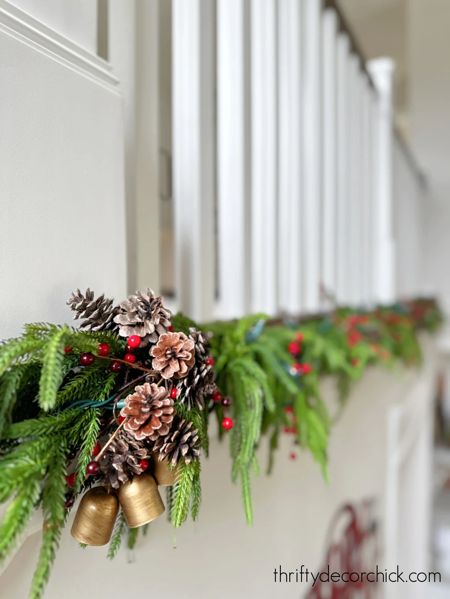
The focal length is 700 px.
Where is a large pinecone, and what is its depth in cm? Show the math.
Pixel: (197, 374)
Edges: (190, 409), (202, 332)
Size in the image = √((202 - 190)² + (409 - 332)²) = 78 px
Physical size ≈ 7.6 cm
Depth = focal length · physical size / size in the image = 700 · 7.6 / 78 = 68.2 cm
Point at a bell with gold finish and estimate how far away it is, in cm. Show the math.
Pixel: (95, 517)
Edges: (86, 544), (104, 490)
Size in the image = √((104 - 86)² + (544 - 490)²) = 57 px
Physical size ≈ 5.3 cm
Depth = focal length · physical size / size in the image = 700 · 5.3 / 57 = 65.1 cm
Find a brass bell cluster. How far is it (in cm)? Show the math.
Pixel: (125, 498)
Edges: (71, 534), (177, 469)
Size in the image = √((177 - 71)² + (534 - 469)²) = 124 px
Physical size ≈ 11.6 cm
Depth = focal length · physical size / size in the image = 700 · 11.6 / 124 = 65.5 cm
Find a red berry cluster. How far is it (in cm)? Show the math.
Pixel: (296, 353)
Edges: (297, 333), (300, 374)
Size in the image = √((300 - 297)² + (374 - 333)²) = 41 px
Physical size ≈ 6.2 cm
Depth = focal length · physical size / size in the image = 700 · 6.2 / 41 = 105.9 cm
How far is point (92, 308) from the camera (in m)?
0.652
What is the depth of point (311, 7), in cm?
146.8
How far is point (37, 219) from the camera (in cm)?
67.0
